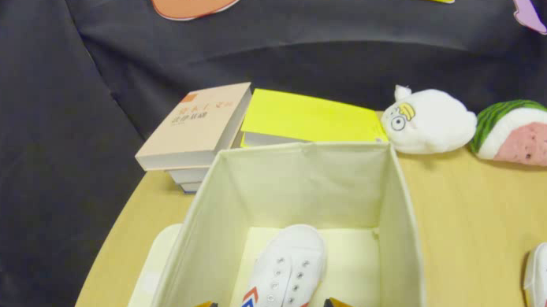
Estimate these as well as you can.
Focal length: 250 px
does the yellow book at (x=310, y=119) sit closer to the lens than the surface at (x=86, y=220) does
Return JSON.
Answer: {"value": true}
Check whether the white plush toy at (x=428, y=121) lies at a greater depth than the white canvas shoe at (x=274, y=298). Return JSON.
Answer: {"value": true}
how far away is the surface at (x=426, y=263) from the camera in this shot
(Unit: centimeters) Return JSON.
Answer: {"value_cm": 26.5}
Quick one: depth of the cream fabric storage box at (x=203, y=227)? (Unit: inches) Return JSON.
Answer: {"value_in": 9.4}
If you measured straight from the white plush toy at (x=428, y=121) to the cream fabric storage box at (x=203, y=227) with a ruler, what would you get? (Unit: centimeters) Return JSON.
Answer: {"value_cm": 40.5}
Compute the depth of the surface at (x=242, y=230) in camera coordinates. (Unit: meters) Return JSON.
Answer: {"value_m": 0.338}
